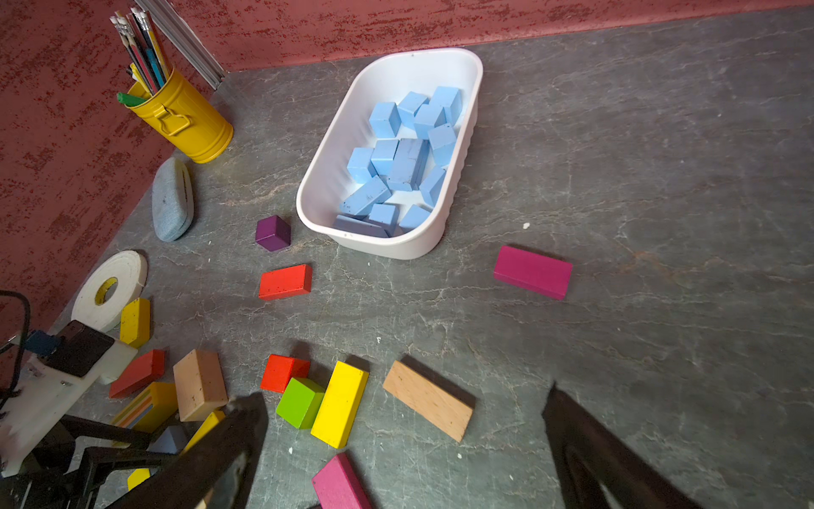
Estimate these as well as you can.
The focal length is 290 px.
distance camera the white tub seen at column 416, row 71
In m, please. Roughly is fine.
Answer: 0.37 metres
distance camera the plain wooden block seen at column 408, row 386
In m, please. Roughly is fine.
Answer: 0.24 metres
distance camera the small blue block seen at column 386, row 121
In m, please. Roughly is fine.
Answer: 0.37 metres
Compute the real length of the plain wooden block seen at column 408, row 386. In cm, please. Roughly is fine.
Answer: 7 centimetres
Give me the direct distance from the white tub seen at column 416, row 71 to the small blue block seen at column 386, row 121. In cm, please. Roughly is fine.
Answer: 7 centimetres
